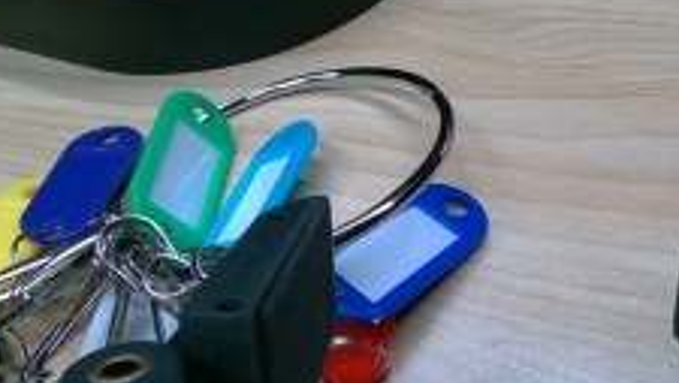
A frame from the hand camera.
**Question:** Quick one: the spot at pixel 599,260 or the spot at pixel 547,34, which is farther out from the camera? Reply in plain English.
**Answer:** the spot at pixel 547,34

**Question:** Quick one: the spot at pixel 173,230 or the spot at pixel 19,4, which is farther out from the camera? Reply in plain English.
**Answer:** the spot at pixel 19,4

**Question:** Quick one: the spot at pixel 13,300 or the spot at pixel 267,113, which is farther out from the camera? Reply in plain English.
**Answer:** the spot at pixel 267,113

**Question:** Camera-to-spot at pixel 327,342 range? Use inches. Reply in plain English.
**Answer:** Roughly 3.8 in.

